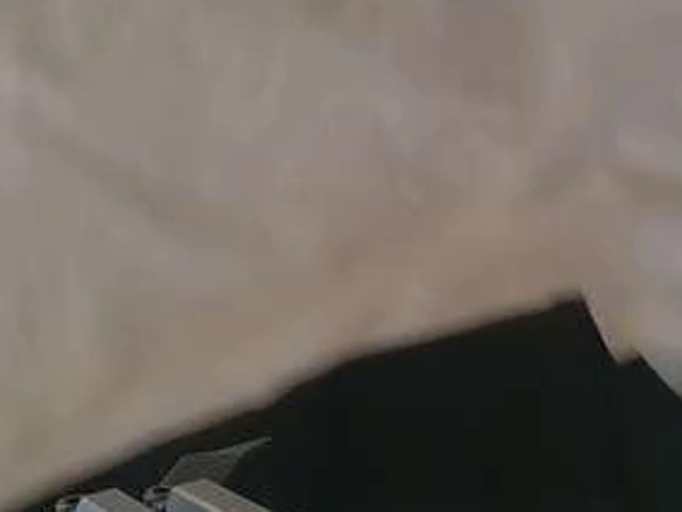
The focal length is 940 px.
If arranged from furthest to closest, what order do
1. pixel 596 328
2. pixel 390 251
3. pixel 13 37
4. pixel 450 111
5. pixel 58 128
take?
pixel 13 37, pixel 58 128, pixel 450 111, pixel 390 251, pixel 596 328

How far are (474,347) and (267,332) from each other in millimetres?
85

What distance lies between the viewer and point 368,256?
34.9 cm

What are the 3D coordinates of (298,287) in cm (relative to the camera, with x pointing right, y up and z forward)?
(-1.4, -1.1, 34.9)

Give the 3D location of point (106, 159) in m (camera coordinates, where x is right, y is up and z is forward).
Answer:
(-0.101, 0.042, 0.428)

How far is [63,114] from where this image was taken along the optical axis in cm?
46.4

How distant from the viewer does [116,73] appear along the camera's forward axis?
1.558ft

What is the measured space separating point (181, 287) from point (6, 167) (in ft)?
0.437

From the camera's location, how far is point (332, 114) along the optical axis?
40.3 centimetres

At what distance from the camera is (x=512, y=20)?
1.347ft

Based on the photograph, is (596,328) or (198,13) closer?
(596,328)

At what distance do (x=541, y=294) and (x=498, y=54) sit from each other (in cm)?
13.4

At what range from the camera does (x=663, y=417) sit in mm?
245

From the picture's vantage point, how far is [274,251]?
365 millimetres

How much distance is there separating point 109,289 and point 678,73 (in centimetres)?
23.6

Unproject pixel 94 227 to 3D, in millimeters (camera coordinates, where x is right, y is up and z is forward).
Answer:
(-100, 12, 402)

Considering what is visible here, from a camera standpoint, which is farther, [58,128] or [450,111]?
[58,128]

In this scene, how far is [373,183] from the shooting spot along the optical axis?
372 mm

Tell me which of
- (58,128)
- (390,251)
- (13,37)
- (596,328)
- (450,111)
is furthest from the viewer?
(13,37)

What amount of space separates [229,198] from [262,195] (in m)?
0.015

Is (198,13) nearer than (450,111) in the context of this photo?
No

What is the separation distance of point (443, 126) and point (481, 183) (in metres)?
0.038

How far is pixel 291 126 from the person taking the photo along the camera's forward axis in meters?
0.407
